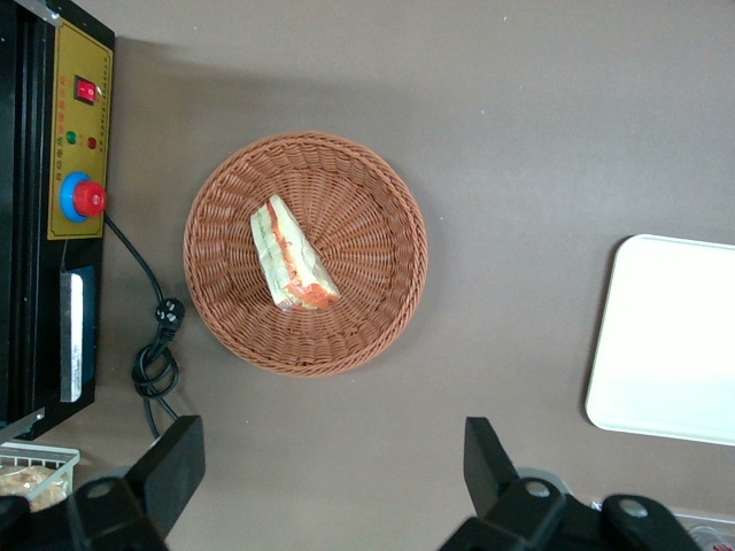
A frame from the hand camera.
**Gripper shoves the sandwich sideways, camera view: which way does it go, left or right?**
left

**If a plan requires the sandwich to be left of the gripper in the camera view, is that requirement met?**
yes

